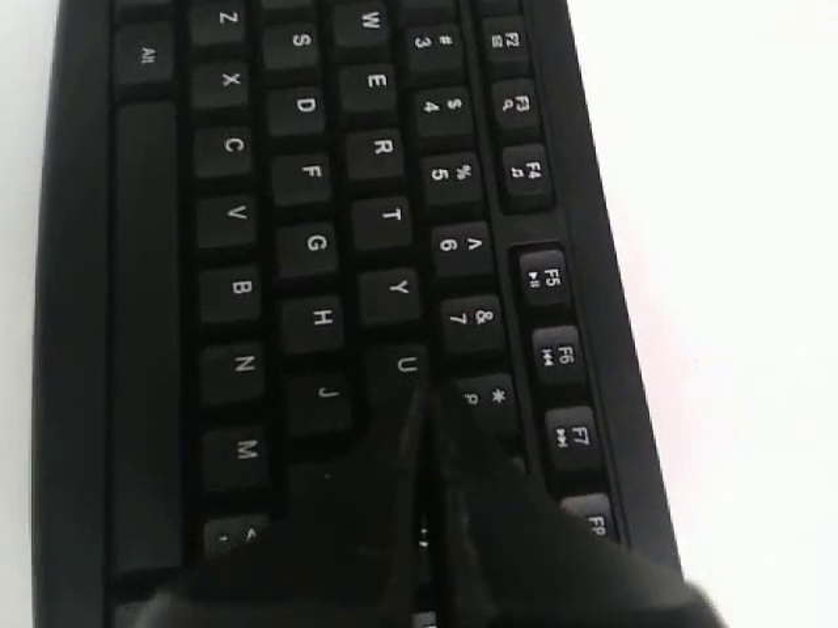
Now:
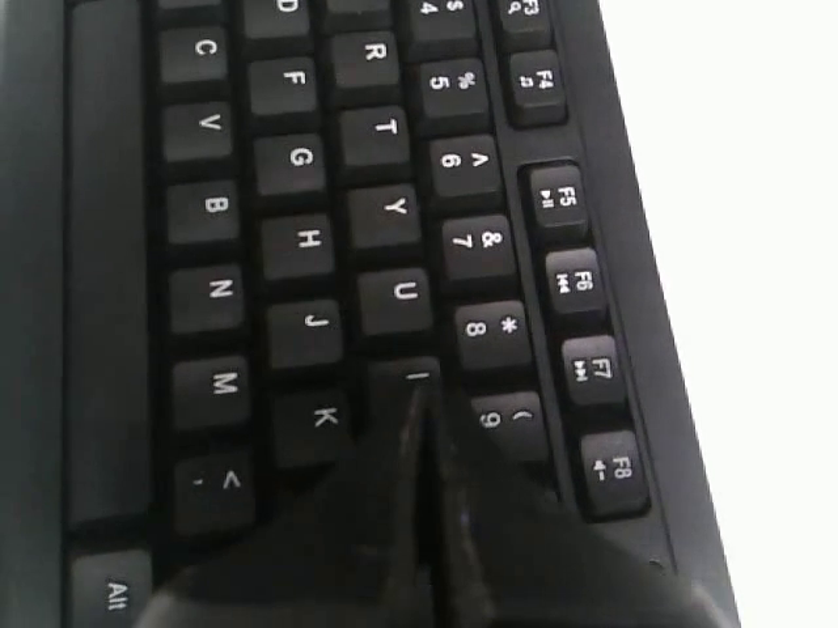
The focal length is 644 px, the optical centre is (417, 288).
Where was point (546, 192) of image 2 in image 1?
[533, 274]
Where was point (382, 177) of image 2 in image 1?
[389, 259]
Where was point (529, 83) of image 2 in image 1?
[519, 173]
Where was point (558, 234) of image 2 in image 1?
[544, 312]
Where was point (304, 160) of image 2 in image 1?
[320, 244]
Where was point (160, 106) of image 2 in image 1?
[195, 196]
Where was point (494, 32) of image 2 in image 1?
[489, 128]
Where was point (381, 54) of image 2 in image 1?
[388, 149]
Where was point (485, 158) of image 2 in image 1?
[479, 243]
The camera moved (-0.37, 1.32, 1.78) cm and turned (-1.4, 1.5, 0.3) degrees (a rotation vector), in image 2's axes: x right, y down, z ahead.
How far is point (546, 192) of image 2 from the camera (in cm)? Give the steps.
In image 1: (533, 274)
Lens distortion: small
With the camera's turn undone = (533, 274) rotated by (1.4, -1.5, -0.3) degrees = (516, 258)
Shift in y = 258 - 192 = 66 px
Pixels from centre = 258 - 288 = -30 px
Depth = (focal length * move down - pixels from centre * move ahead) / shift = (644 * 1.32 - (-30) * 1.78) / 66 = (850.08 - (-53.4)) / 66 = 903.48 / 66 = 13.7 cm
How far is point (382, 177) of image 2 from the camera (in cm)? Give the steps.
In image 1: (389, 259)
Lens distortion: small
With the camera's turn undone = (389, 259) rotated by (1.4, -1.5, -0.3) degrees = (372, 243)
Shift in y = 243 - 177 = 66 px
Pixels from centre = 243 - 288 = -45 px
Depth = (focal length * move down - pixels from centre * move ahead) / shift = (644 * 1.32 - (-45) * 1.78) / 66 = (850.08 - (-80.1)) / 66 = 930.18 / 66 = 14.1 cm
